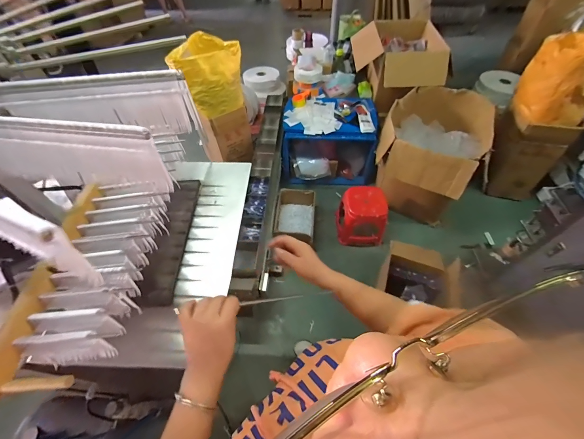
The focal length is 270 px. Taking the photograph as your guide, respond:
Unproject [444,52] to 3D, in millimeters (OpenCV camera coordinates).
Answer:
(1066, -1168, 1853)

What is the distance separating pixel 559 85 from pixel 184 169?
198.2cm

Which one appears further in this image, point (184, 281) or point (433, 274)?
point (433, 274)

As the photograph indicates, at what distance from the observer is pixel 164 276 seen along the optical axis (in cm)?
48.5

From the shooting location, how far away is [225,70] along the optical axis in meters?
1.43

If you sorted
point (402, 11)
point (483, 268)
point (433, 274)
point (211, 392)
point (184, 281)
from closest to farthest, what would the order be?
point (211, 392)
point (184, 281)
point (433, 274)
point (483, 268)
point (402, 11)

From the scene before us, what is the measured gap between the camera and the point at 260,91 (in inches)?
96.60

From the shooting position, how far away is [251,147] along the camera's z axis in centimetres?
187.9

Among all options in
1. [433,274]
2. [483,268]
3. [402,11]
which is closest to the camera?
[433,274]

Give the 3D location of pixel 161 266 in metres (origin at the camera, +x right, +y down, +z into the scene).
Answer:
(-0.241, 0.087, 0.489)

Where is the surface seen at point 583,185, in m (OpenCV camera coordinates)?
(1.127, -0.131, 1.024)

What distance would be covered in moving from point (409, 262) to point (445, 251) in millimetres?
609

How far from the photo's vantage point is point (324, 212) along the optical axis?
6.360 feet

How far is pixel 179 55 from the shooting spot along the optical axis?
5.013 ft

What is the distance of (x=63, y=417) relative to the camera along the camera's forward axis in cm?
95.1

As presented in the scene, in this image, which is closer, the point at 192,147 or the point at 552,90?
the point at 552,90

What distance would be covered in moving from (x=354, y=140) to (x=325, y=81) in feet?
1.98

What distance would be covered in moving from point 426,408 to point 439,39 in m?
2.47

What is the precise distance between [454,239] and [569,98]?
915mm

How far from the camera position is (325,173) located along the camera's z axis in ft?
6.07

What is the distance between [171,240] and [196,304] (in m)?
0.18

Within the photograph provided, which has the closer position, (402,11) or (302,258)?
(302,258)

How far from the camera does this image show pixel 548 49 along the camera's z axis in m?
1.38
